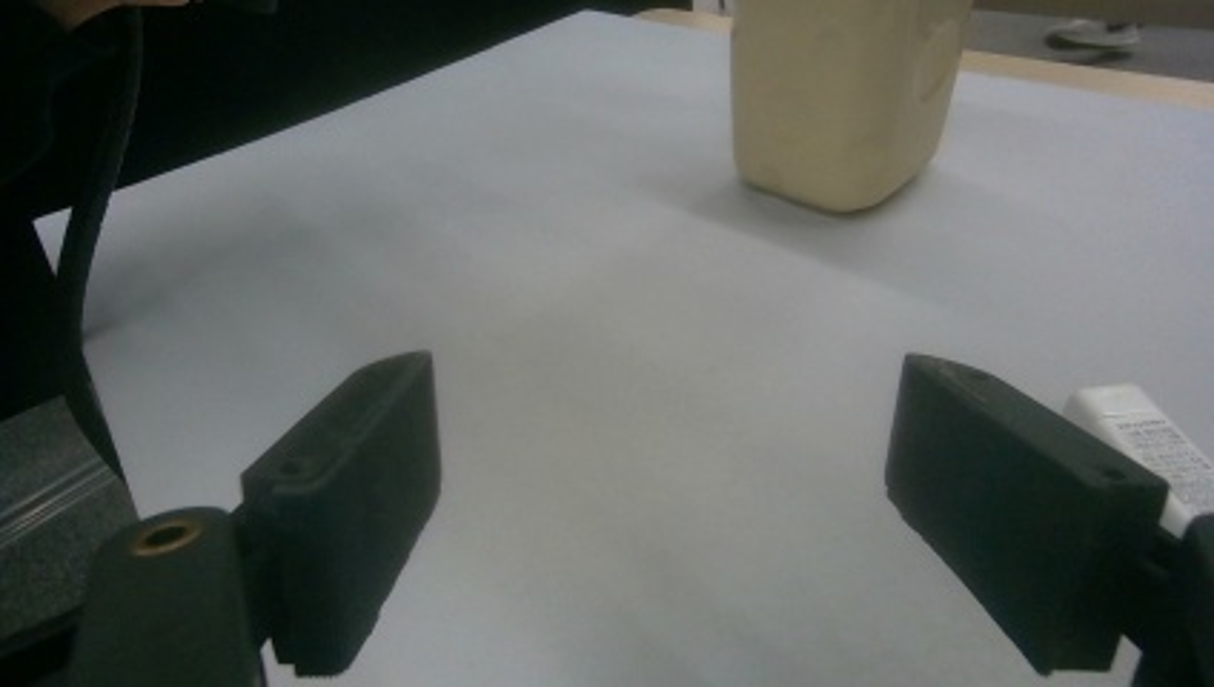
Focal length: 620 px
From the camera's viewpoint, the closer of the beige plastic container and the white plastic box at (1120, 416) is the white plastic box.
